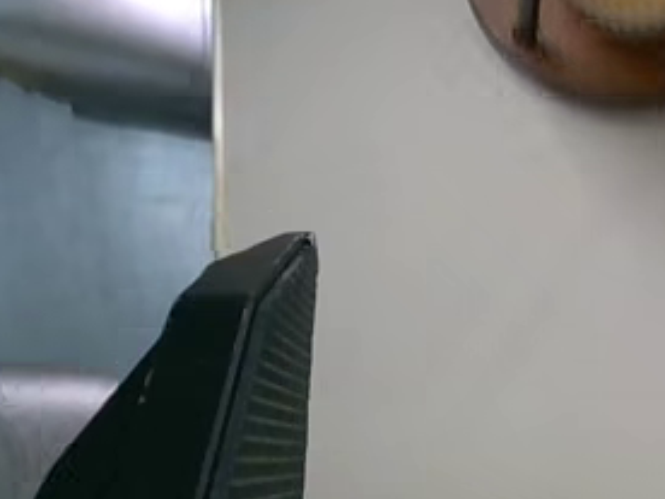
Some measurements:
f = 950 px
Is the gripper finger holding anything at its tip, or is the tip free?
The tip is free, with nothing held against it.
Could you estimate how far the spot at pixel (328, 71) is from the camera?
30.2 centimeters.
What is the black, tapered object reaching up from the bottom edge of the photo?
It is a finger of the gripper.
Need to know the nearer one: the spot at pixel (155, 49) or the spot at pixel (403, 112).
The spot at pixel (403, 112).
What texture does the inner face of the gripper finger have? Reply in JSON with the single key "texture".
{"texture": "ridged"}
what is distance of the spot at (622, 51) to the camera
27.6 centimeters.
